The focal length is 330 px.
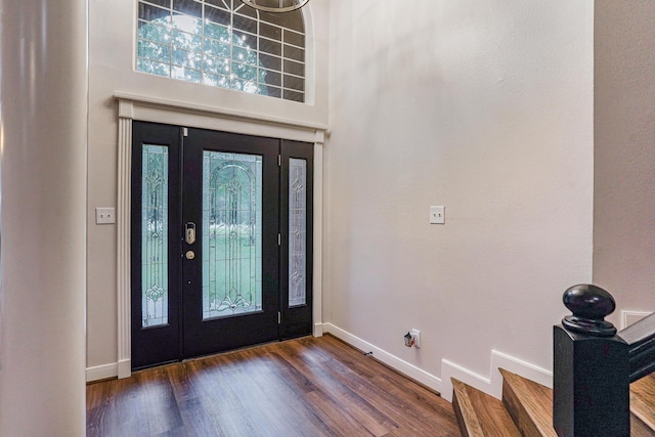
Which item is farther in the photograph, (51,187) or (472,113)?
(472,113)

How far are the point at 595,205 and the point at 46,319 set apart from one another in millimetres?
2252

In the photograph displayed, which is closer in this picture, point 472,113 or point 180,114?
point 472,113

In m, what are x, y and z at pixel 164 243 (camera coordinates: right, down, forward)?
(-1.35, 0.20, 2.70)

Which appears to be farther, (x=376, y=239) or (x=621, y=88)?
(x=376, y=239)

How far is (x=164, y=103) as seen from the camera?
2.62 metres

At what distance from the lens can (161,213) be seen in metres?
2.68

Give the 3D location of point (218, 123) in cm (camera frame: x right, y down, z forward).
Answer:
(-96, -84, 288)

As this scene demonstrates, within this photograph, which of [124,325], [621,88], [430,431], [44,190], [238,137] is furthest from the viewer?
[238,137]

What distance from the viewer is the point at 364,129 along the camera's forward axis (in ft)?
9.74

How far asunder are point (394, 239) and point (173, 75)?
233 cm

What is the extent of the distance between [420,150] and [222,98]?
1.78 meters

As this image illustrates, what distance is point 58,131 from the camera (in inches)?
43.5

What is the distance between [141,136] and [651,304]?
3.28m

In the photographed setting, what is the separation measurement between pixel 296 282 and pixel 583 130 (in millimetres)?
2586

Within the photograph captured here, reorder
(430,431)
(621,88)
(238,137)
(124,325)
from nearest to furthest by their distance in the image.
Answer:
1. (621,88)
2. (430,431)
3. (124,325)
4. (238,137)

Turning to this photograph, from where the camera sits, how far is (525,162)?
1.78 meters

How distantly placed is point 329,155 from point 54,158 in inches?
103

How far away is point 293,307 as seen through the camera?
329cm

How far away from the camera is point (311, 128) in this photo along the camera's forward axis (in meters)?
3.35

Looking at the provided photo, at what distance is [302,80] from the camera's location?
3457 mm

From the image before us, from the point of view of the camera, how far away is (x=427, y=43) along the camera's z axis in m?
2.35

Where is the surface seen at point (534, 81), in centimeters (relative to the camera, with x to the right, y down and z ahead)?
(110, -73, 173)
